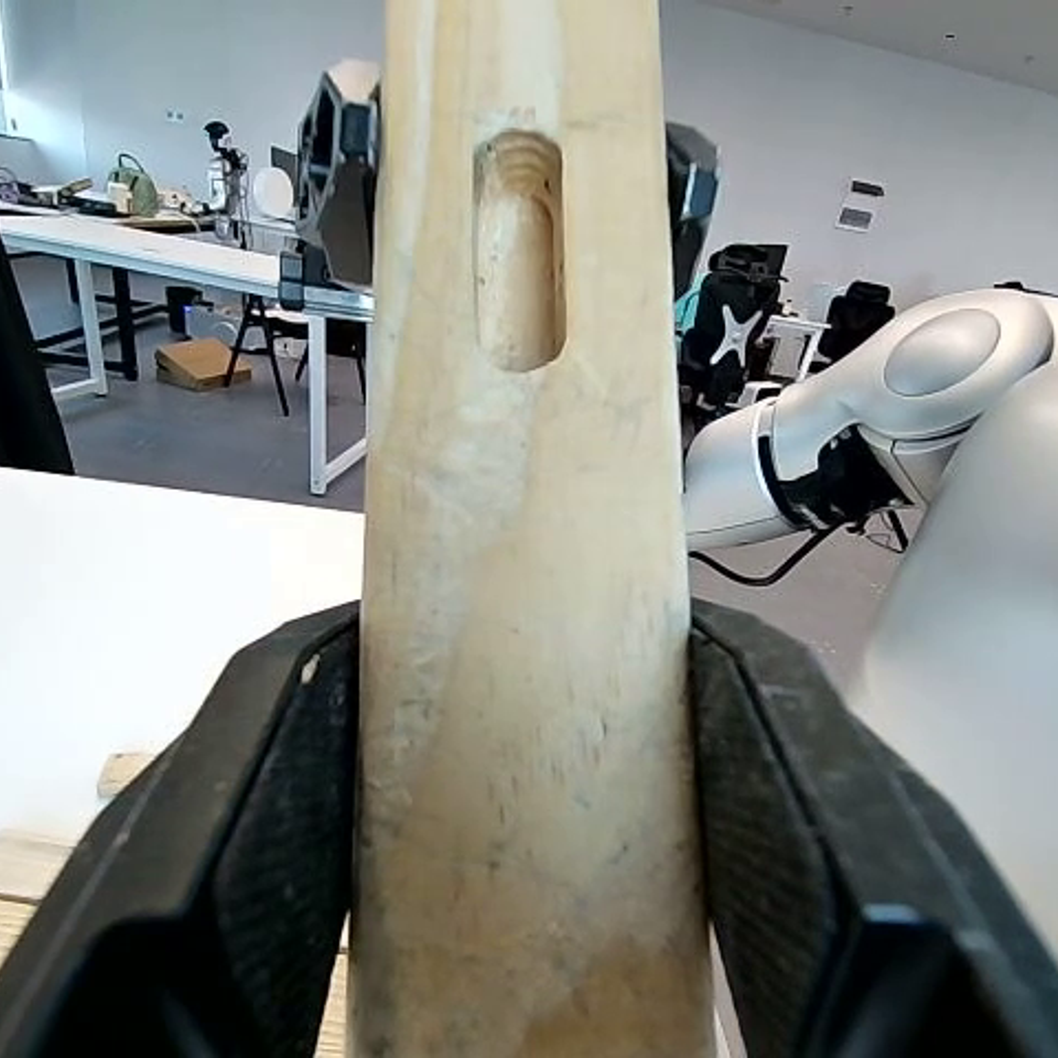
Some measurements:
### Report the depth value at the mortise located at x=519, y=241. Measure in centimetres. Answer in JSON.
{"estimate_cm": 9.1}

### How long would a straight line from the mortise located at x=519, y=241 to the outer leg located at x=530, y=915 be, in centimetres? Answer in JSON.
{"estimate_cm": 8.4}

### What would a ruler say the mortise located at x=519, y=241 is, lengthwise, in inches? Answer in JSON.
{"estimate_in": 1.3}

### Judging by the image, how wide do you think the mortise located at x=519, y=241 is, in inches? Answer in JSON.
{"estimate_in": 0.5}

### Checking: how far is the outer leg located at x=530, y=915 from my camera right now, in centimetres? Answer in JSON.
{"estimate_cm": 7.2}

